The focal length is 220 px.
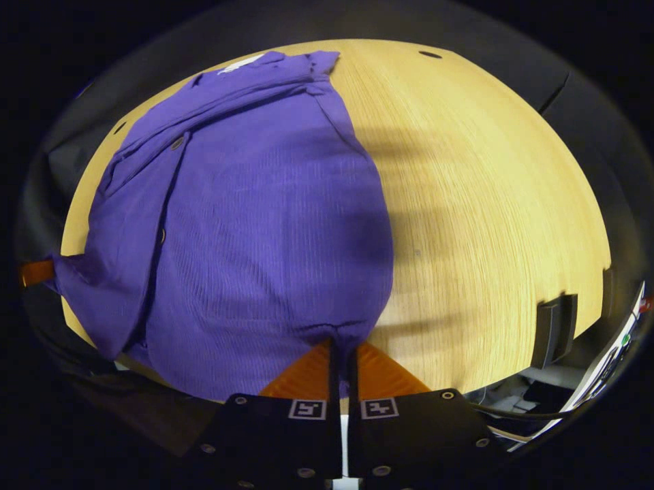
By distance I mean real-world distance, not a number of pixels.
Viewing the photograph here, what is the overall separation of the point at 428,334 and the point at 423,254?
63 mm

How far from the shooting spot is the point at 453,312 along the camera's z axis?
0.413 feet

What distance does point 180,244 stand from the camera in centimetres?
14.8

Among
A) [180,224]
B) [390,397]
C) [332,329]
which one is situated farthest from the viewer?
[180,224]

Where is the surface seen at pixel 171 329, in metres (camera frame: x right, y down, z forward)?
(-0.130, 0.078, 0.134)

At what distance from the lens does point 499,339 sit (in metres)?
0.115

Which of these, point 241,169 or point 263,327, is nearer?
point 263,327

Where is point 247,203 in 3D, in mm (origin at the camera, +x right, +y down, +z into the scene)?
(-59, -35, 151)

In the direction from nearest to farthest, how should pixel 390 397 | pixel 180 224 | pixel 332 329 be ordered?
pixel 390 397, pixel 332 329, pixel 180 224

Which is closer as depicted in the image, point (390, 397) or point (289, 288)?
point (390, 397)

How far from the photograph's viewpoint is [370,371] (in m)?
0.095

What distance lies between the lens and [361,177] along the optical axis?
15.2 centimetres

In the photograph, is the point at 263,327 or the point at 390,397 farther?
the point at 263,327

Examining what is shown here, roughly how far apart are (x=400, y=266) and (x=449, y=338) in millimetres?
70

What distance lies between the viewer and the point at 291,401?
6.6 cm

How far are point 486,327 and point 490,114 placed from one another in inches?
11.34

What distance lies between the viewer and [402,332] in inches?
5.00

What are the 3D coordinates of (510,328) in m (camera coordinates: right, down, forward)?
(0.146, 0.075, 0.115)

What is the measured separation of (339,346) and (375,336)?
2.4 centimetres

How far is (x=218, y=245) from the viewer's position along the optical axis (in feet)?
0.477

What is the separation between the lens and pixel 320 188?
0.495 ft
